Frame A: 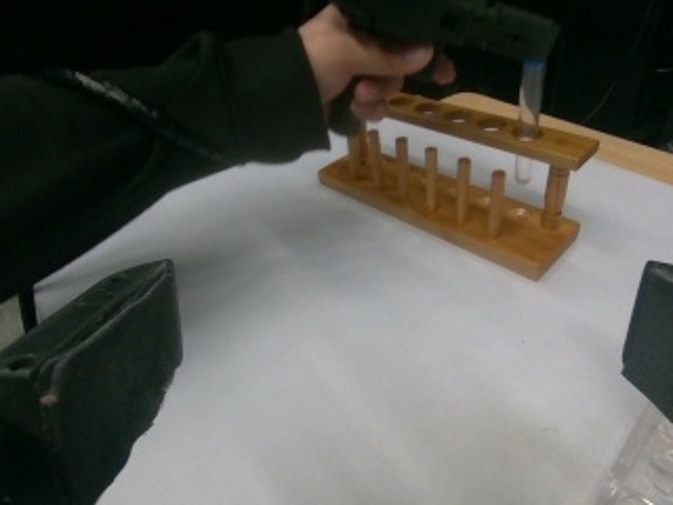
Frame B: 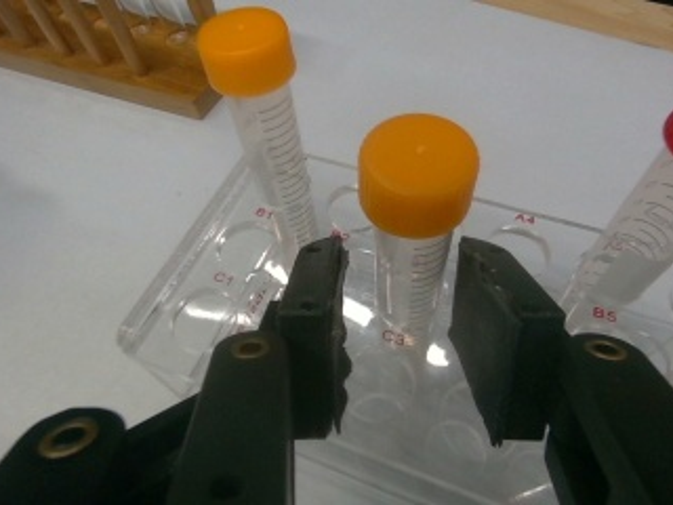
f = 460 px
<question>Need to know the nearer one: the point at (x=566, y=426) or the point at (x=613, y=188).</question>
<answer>The point at (x=566, y=426)</answer>
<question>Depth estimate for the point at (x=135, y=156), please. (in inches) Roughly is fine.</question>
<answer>10 inches</answer>
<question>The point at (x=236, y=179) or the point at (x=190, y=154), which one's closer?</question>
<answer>The point at (x=236, y=179)</answer>
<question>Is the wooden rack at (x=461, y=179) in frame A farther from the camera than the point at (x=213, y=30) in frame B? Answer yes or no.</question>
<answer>Yes</answer>
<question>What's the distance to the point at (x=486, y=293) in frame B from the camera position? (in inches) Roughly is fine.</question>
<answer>3 inches</answer>
